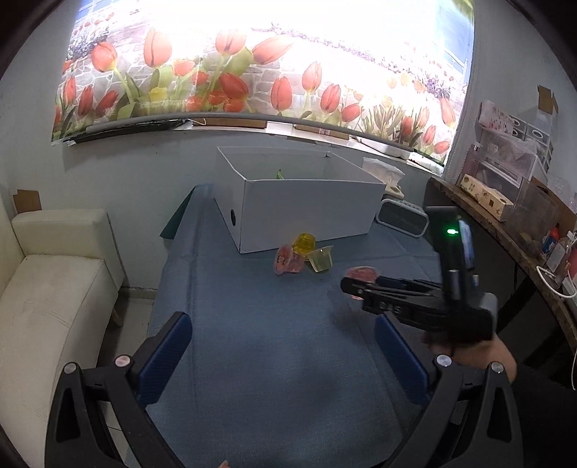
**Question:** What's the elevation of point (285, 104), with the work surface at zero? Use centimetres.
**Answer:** 22.2

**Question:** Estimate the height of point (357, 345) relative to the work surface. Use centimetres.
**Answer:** 0.0

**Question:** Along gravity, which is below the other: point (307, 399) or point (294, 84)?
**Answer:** point (307, 399)

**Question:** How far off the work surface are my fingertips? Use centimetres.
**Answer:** 11.7

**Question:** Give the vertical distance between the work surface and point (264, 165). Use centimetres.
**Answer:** 7.7

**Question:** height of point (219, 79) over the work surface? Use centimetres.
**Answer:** 27.6

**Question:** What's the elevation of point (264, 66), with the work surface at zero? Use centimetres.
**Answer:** 32.6

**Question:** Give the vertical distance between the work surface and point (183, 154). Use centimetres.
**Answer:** 5.3

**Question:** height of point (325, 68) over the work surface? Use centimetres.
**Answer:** 35.9

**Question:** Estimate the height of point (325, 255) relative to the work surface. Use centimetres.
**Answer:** 2.7

